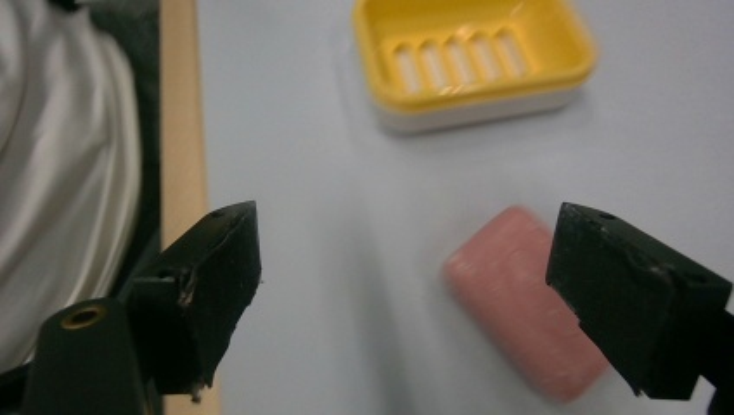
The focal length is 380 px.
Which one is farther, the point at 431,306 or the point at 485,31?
the point at 485,31

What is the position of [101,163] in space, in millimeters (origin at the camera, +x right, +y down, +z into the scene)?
(-170, -28, 240)

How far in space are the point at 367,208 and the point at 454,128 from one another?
75 mm

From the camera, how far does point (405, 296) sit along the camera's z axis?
193 mm

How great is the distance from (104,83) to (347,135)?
173 millimetres

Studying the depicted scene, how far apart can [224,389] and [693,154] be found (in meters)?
0.293

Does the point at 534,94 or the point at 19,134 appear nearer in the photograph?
the point at 534,94

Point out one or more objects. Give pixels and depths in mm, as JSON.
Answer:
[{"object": "soap", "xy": [523, 300], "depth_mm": 163}]

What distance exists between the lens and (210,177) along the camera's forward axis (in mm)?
220

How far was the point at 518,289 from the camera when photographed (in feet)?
0.540

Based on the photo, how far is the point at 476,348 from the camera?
0.183 m

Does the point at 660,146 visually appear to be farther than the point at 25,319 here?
Yes

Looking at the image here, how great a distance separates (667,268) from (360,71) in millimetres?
218

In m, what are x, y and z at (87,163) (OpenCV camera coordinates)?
(-0.176, -0.028, 0.236)

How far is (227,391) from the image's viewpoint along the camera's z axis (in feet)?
0.576

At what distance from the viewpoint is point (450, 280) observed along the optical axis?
17.4 centimetres

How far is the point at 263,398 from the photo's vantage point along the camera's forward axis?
175 millimetres

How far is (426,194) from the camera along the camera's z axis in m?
0.215
